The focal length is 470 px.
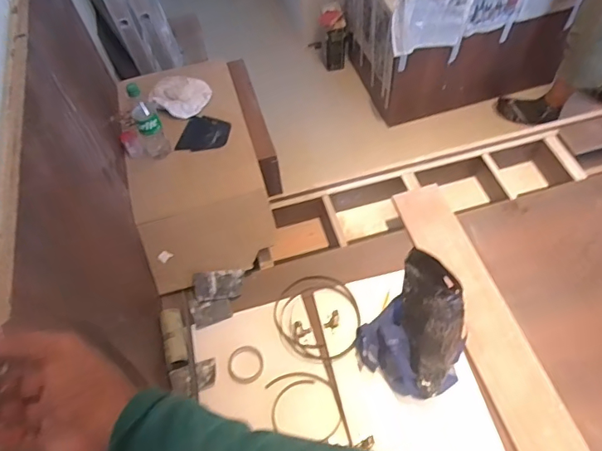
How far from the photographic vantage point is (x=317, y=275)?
133.7 cm

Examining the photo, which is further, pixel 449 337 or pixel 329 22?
pixel 329 22

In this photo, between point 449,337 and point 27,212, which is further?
point 449,337

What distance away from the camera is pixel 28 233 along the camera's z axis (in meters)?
0.633

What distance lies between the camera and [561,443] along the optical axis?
1028mm

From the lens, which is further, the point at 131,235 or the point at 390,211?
the point at 390,211

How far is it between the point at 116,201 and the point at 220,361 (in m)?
0.455

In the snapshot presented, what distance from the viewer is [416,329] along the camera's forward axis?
106.6 cm

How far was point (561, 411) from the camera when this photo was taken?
1064 mm

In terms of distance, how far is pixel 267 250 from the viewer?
136.6 cm

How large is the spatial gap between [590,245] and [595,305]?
17.0cm

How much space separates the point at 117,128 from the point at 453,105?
135.8 cm

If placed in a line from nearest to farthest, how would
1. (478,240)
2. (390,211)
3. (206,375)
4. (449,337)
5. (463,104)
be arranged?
(449,337) → (206,375) → (478,240) → (390,211) → (463,104)

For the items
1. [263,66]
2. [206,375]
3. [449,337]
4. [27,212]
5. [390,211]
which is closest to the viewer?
[27,212]

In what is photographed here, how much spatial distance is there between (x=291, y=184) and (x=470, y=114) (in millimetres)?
819

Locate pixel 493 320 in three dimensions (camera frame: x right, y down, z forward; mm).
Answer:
(488, 240, 1191)

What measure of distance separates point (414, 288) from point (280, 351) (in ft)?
1.190

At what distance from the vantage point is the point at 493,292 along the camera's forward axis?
4.028ft

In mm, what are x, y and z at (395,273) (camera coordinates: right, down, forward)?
(260, 133, 1288)

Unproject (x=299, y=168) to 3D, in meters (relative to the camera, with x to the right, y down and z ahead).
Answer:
(-0.005, -0.251, 2.077)

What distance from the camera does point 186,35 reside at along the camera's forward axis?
2162 mm

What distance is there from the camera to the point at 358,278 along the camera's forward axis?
1.339 metres

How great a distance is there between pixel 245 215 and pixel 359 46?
1158 millimetres
